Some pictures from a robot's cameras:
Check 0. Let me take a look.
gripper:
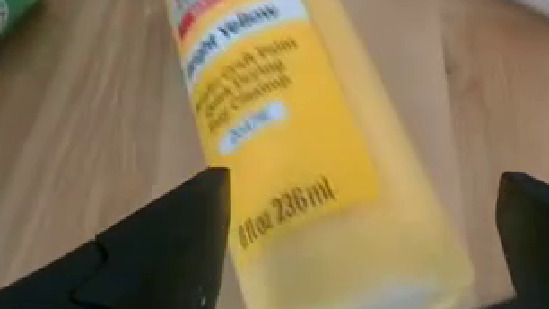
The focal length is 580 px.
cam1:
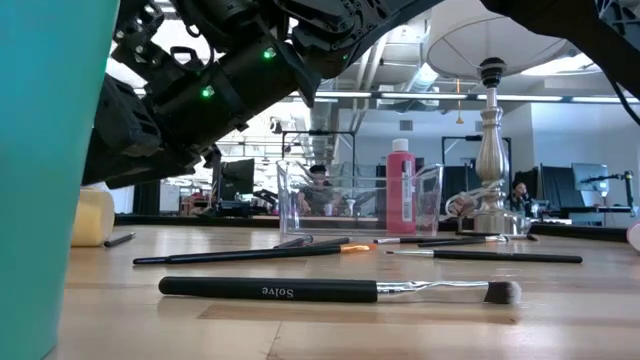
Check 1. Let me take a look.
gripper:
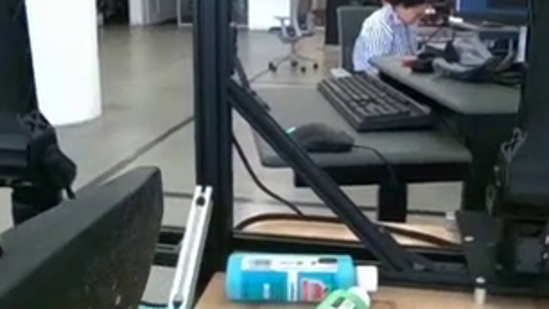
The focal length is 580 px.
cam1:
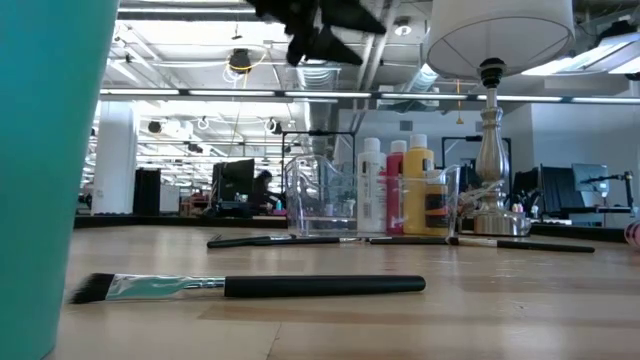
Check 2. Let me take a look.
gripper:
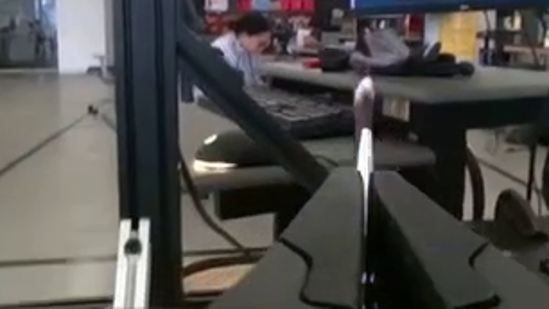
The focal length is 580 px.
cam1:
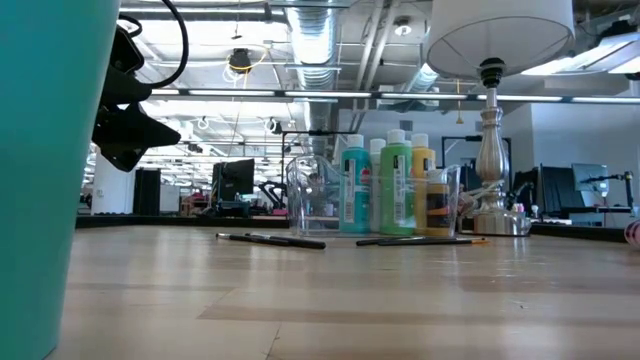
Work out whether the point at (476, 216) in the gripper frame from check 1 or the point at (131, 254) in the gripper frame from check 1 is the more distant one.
point at (476, 216) in the gripper frame from check 1
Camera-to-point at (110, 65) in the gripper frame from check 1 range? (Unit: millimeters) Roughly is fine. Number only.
5629
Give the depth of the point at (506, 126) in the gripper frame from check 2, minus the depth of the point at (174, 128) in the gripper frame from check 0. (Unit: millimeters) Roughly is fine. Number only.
618
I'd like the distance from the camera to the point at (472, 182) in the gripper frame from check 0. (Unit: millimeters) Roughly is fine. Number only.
174
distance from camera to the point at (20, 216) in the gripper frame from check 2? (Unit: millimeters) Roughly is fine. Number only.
3218
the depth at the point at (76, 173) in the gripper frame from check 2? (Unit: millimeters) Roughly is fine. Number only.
3974
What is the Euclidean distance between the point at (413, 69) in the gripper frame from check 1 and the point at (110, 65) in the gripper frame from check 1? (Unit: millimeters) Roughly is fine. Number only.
4798
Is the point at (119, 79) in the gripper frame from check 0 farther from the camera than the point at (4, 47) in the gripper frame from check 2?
Nope
